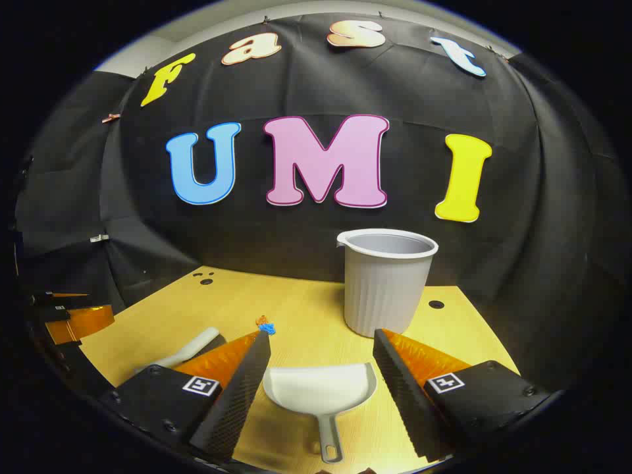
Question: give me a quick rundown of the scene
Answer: A gripper with two orange and black fingers is facing a table with a dustpan, a grey bin, a small blue and orange scrap and a white-handled item on the left. Behind it hangs a dark backdrop with colourful letters spelling "Fast UMI".

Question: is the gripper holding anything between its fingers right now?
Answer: No, the fingers are open.

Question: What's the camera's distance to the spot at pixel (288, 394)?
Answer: 10.5 in.

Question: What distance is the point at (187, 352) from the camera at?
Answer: 11.6 in.

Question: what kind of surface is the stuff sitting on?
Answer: It's all on a light yellowish, wood-toned tabletop.

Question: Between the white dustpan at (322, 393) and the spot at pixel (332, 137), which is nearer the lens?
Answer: The white dustpan at (322, 393).

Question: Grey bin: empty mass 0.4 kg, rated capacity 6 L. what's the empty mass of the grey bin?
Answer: The grey bin's empty mass is 0.4 kg.

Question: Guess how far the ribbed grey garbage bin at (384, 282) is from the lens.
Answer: 14.8 in.

